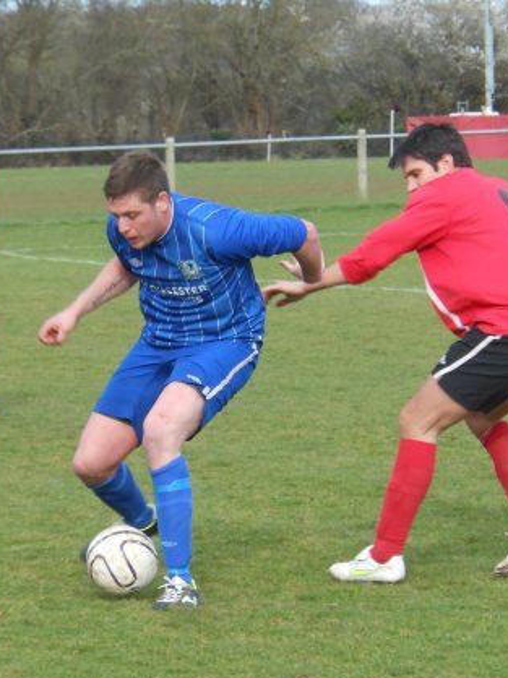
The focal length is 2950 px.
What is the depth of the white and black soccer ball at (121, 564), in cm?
1091.4
